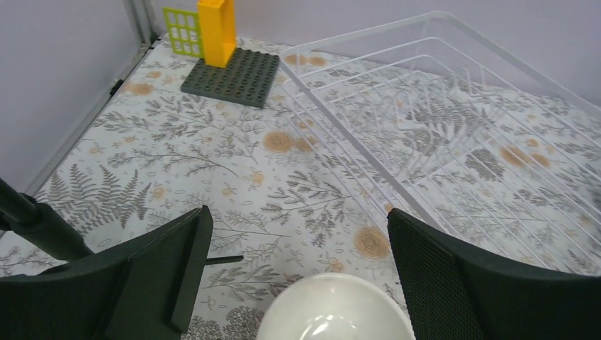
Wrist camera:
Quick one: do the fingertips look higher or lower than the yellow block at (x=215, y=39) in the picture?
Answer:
lower
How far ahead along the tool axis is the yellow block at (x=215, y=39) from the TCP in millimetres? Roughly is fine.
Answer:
360mm
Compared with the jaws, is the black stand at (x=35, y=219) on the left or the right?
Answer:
left
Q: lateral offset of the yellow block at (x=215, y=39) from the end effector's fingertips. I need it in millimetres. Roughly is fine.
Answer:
left 126mm
